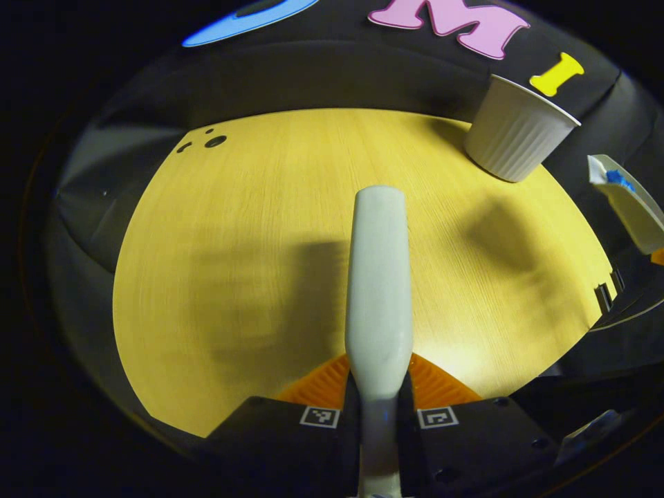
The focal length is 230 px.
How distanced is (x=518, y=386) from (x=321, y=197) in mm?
418

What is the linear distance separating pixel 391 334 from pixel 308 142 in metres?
0.415

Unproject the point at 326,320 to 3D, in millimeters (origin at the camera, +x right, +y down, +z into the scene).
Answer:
(-8, 86, 224)

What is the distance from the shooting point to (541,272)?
9.57 inches

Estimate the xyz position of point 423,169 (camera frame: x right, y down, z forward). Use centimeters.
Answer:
(16.1, -16.7, 35.6)

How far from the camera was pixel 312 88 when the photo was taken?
0.405 m

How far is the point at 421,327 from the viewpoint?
0.217 meters

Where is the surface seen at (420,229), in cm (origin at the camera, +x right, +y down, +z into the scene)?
(12.1, -3.0, 28.6)

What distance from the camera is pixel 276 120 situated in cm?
44.6

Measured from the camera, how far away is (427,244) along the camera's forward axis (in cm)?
27.4

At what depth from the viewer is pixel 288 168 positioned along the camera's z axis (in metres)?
0.347

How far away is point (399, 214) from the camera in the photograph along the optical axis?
139mm

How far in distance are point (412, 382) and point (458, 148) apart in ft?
1.771

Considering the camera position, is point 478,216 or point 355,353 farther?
point 478,216

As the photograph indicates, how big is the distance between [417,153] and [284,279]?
36.3 cm

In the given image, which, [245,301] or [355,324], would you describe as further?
[245,301]

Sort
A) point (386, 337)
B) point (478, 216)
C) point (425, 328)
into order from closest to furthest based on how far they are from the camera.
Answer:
point (386, 337), point (425, 328), point (478, 216)

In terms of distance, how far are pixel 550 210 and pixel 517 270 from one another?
28.2cm

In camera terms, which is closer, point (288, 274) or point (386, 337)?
point (386, 337)

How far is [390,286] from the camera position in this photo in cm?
11.4

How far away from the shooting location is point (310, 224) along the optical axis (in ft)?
0.949

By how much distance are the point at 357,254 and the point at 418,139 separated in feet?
1.441

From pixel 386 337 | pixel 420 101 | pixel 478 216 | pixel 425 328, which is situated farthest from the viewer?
pixel 420 101
